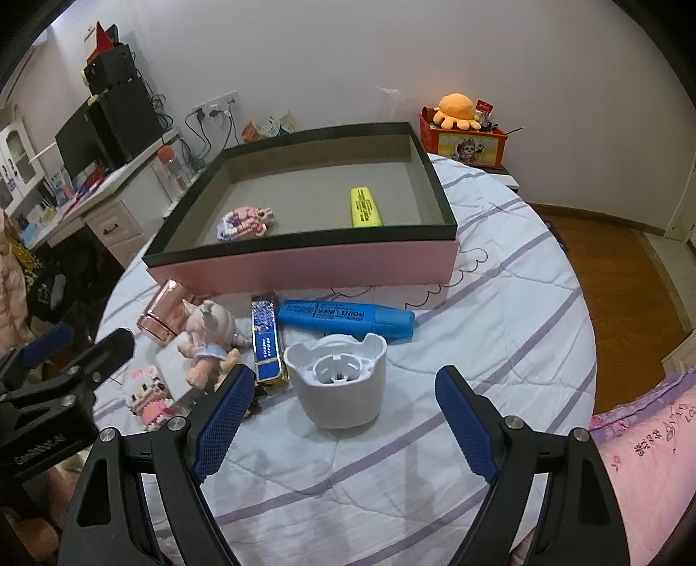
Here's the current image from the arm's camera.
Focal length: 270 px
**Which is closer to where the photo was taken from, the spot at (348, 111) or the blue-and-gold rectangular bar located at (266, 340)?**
the blue-and-gold rectangular bar located at (266, 340)

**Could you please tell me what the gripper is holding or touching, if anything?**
The gripper's jaws are open and don't appear to be holding anything.

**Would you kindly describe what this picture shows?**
A black gripper with blue pads reaches over a round table with a striped white cover, which holds a large open box, a white plastic container, a blue marker and several small trinkets, with a desk and an orange octopus plush in the background.

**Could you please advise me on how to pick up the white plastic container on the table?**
Please keep it upright and grip it gently by its opposite sides, taking care not to knock the items next to it.

